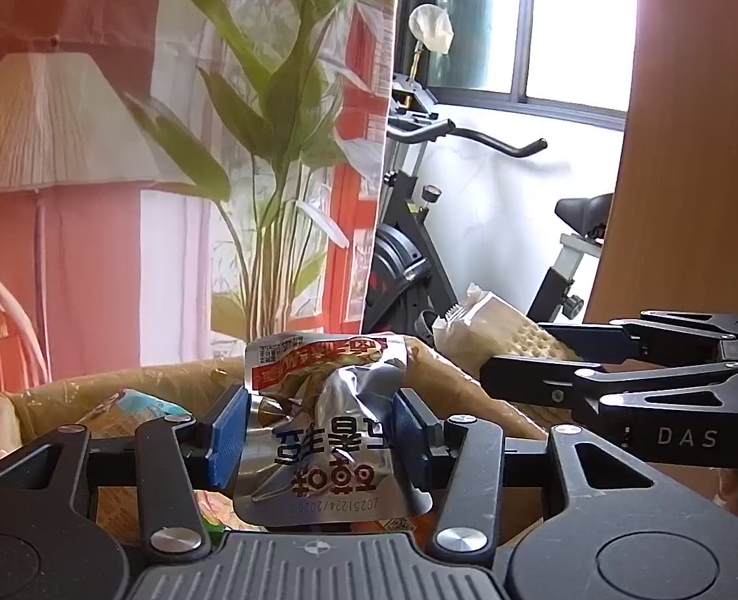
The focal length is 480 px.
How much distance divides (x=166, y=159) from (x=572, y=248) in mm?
839

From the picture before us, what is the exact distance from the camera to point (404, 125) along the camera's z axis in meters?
1.13

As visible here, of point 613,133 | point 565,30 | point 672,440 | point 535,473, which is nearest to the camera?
point 535,473

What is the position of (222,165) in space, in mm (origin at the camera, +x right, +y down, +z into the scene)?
(-157, -145, 494)

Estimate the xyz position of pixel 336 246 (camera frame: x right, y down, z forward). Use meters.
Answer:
(-0.046, -0.076, 0.682)

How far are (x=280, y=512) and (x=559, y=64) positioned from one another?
1635mm

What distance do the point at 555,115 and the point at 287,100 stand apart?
1111 millimetres

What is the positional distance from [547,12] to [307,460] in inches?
67.02

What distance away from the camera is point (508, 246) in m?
1.45

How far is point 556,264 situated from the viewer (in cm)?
102.4

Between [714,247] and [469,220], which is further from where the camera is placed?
[469,220]

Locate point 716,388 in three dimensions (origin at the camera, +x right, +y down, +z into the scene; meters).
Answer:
(0.115, 0.030, 0.128)

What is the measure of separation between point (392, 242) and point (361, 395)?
4.321 feet

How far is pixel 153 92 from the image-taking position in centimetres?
39.5

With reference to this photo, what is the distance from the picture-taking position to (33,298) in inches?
14.33

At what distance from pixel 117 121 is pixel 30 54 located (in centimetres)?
10.8

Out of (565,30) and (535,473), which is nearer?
(535,473)

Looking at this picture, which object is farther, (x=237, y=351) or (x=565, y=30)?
(x=565, y=30)

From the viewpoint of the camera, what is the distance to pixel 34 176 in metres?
0.33

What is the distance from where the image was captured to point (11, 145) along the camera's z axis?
0.996 ft

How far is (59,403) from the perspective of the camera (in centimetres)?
23.6

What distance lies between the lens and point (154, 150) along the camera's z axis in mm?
420

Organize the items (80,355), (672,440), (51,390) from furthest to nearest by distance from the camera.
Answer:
(80,355) → (51,390) → (672,440)
